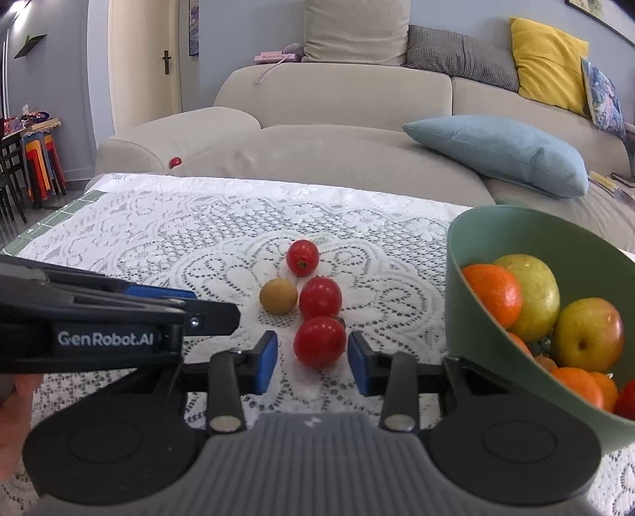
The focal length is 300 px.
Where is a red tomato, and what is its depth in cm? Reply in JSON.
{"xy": [320, 339], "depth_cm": 15.8}
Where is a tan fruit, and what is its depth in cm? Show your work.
Position in the image: (278, 294)
Edges: (261, 305), (296, 287)
Span in the image = sqrt((296 - 261)**2 + (305 - 287)**2) = 39 px
True span ~ 2.8 cm
Depth = focal length * true span / span in the image = 300 * 2.8 / 39 = 21.5 cm
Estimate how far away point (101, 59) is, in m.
1.345
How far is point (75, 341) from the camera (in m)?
0.060
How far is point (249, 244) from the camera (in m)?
0.300
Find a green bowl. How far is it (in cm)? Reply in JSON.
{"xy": [475, 233], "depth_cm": 18.3}
